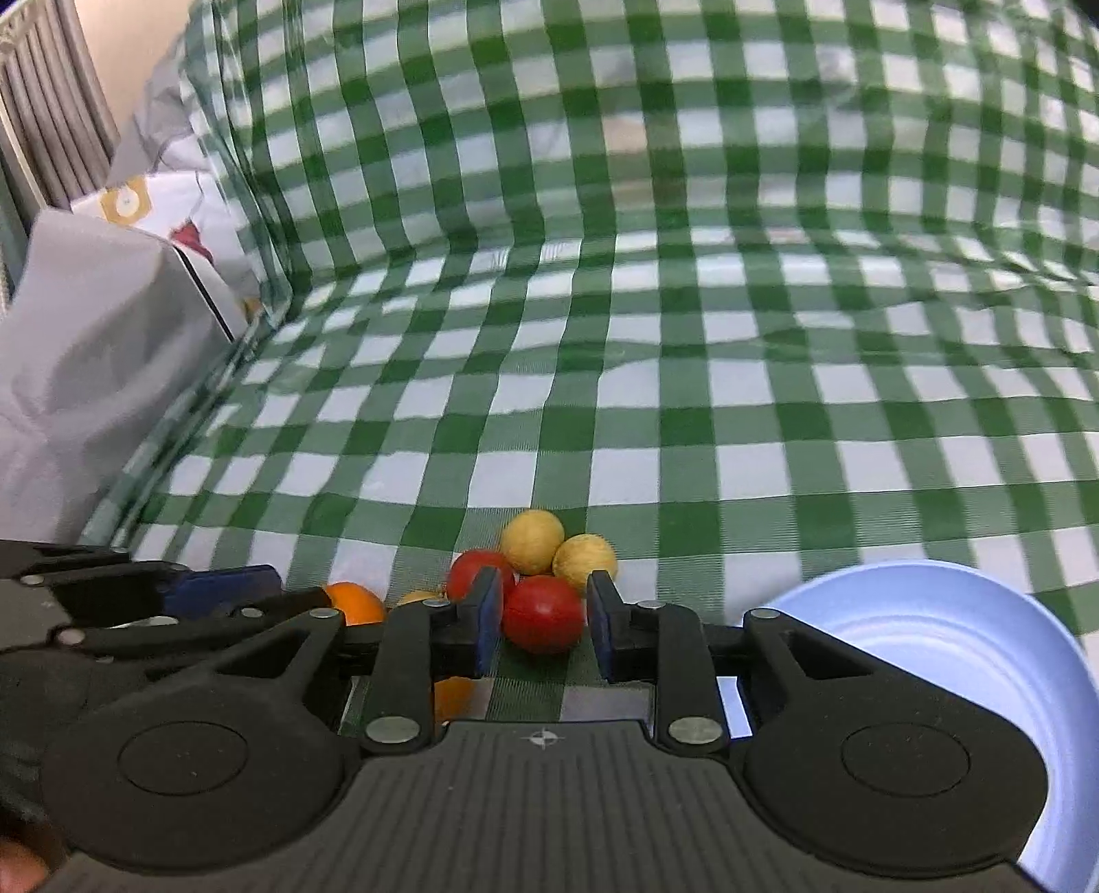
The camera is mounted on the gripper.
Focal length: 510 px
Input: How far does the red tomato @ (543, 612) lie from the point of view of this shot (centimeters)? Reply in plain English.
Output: The camera is separated from the red tomato @ (543, 612) by 19 cm.
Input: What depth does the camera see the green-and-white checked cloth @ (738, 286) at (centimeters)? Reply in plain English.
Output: Looking through the camera, the green-and-white checked cloth @ (738, 286) is about 33 cm away.
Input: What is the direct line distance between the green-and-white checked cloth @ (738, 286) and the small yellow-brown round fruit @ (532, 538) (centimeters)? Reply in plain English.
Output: The vector from the green-and-white checked cloth @ (738, 286) to the small yellow-brown round fruit @ (532, 538) has a length of 23 cm.
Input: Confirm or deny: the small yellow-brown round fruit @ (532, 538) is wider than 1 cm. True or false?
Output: True
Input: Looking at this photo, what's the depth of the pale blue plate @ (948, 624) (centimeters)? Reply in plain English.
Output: The estimated depth of the pale blue plate @ (948, 624) from the camera is 15 cm.
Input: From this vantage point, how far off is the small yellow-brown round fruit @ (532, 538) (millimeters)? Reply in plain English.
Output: The camera sees the small yellow-brown round fruit @ (532, 538) at a depth of 220 mm.
